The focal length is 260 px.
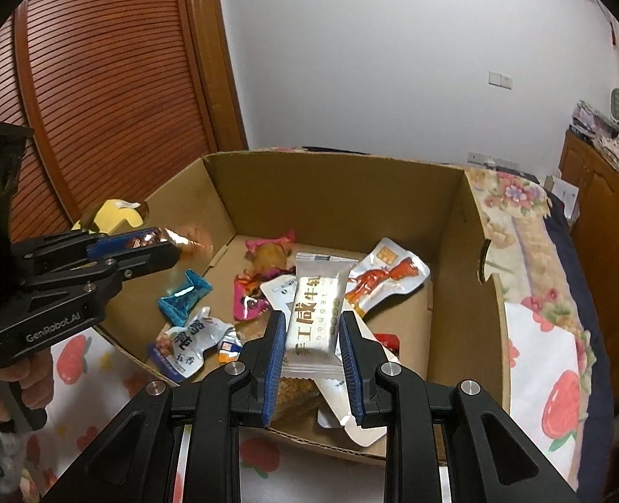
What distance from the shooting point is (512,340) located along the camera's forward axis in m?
0.196

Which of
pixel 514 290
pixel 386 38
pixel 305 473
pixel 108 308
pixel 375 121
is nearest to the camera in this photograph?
pixel 305 473

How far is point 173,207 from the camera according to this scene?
0.266 metres

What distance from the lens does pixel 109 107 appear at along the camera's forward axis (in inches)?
22.31

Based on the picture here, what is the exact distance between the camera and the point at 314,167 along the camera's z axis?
0.263m

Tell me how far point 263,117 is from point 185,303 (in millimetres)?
2018

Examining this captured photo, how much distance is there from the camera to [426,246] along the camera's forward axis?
0.270 meters

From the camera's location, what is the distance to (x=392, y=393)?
7.1 cm

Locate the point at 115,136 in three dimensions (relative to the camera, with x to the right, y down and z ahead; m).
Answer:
(-0.634, -0.374, 0.627)

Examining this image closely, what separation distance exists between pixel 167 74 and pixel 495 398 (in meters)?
1.163

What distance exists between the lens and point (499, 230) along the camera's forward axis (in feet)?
2.279

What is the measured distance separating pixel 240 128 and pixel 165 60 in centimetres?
127.4

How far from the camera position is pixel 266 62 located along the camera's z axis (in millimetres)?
1571

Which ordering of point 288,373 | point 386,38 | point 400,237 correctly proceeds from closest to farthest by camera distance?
point 288,373, point 400,237, point 386,38

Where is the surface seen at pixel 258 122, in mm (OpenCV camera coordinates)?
(-421, -1059, 1969)

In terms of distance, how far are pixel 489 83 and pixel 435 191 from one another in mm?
1707

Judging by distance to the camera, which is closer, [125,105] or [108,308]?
[108,308]

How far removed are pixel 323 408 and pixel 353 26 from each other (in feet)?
6.191

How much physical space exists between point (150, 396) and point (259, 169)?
0.877 feet

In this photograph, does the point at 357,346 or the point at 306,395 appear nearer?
the point at 357,346

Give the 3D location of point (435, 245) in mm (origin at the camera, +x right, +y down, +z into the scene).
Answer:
(137, -6, 266)

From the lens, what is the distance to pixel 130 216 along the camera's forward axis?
1.855 feet

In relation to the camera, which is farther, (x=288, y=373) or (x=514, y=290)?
(x=514, y=290)
